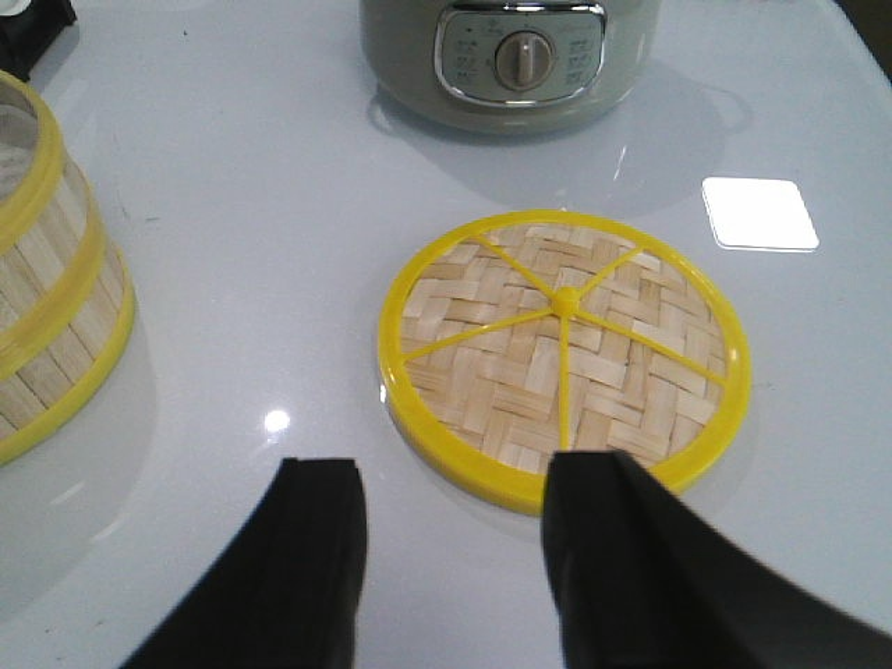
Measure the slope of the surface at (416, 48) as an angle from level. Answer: Approx. 88 deg
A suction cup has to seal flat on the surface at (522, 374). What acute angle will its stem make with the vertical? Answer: Approx. 12 deg
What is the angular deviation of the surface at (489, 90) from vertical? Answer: Approx. 2 deg
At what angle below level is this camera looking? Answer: Approx. 52 deg
